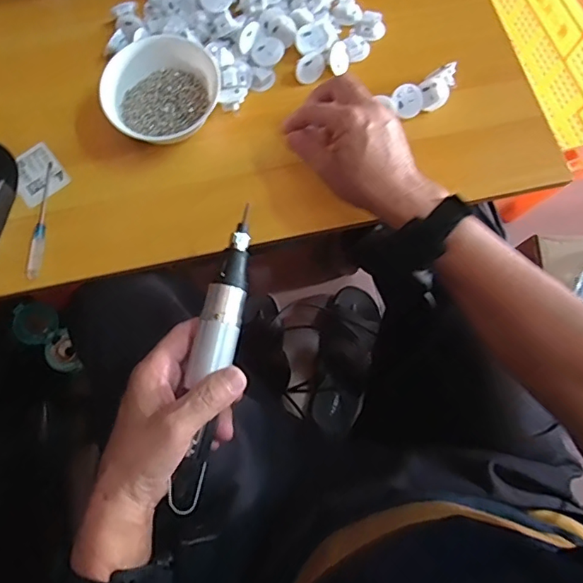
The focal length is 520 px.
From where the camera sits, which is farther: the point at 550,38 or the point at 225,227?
the point at 550,38

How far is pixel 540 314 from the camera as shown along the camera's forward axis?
0.407 m

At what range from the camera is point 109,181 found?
0.508 m

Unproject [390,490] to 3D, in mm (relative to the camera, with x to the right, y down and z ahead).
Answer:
(80, 163, 461)

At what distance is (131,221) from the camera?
503 millimetres

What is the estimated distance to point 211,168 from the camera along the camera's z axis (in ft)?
1.692

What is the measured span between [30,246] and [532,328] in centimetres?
43.8

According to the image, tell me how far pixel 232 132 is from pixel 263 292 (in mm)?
472

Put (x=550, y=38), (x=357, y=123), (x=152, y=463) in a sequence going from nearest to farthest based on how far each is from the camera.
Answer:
(x=152, y=463), (x=357, y=123), (x=550, y=38)

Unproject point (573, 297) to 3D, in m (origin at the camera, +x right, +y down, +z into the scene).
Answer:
(0.207, 0.002, 0.405)

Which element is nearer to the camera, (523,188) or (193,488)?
(193,488)

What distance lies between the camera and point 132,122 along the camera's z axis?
48.8 centimetres

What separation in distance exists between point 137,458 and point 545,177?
1.499 feet

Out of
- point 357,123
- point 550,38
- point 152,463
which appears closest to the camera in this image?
point 152,463

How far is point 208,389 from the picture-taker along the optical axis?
363mm

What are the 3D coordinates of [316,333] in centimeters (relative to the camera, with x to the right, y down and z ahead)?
(4.1, 7.3, 95.5)

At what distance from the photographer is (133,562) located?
1.165 ft

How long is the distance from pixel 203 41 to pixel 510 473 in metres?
0.506

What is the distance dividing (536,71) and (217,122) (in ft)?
2.314

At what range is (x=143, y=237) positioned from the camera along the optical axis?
500 millimetres

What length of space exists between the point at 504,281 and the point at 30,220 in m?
0.426

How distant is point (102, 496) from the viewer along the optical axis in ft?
1.144

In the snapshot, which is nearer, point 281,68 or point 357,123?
point 357,123
